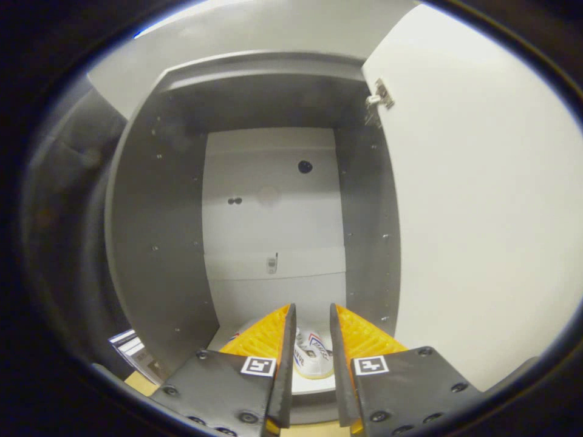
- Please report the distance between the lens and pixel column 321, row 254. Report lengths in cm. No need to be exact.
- about 46 cm
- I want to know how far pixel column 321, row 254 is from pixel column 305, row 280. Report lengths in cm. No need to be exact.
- about 8 cm
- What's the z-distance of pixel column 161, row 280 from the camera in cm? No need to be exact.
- about 25 cm
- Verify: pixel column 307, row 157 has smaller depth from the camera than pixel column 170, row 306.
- no
